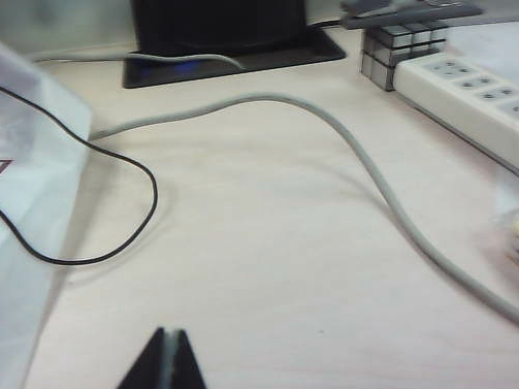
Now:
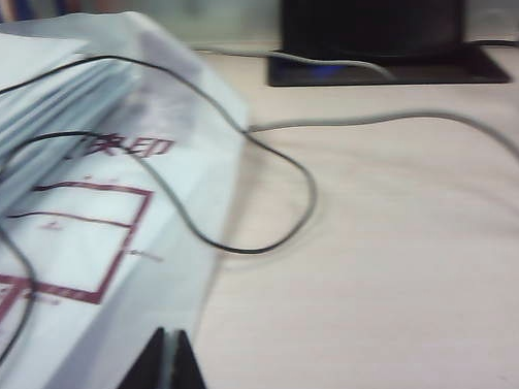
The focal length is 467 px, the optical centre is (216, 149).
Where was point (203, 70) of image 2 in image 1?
[42, 82]
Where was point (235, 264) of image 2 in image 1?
[78, 277]
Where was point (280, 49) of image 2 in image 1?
[137, 50]
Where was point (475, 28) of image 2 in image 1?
[317, 11]
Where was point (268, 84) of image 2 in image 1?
[124, 86]
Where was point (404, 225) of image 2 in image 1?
[244, 207]
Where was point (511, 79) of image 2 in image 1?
[345, 55]
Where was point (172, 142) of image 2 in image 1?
[9, 162]
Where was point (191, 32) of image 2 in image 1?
[46, 42]
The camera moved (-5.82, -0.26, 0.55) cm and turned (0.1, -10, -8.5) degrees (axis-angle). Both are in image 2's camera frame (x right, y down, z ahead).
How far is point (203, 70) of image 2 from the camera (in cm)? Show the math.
In image 1: (42, 82)
Lens distortion: small
Corrected for the turn = (42, 82) rotated by (-0.1, 10, 8.5) degrees = (141, 68)
Parallax in x = 141 - 203 = -62 px
Pixels from centre = 141 - 216 = -75 px
Depth = (focal length × move right - pixels from centre × move ahead) / parallax = (467 × (-5.82) - (-75) × 0.55) / (-62) = (-2717.94 - (-41.25)) / (-62) = -2676.69 / (-62) = 43.2 cm
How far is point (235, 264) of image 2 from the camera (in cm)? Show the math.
In image 1: (78, 277)
Lens distortion: small
Corrected for the turn = (78, 277) rotated by (-0.1, 10, 8.5) degrees = (146, 258)
Parallax in x = 146 - 235 = -89 px
Pixels from centre = 146 - 216 = -70 px
Depth = (focal length × move right - pixels from centre × move ahead) / parallax = (467 × (-5.82) - (-70) × 0.55) / (-89) = (-2717.94 - (-38.5)) / (-89) = -2679.44 / (-89) = 30.1 cm
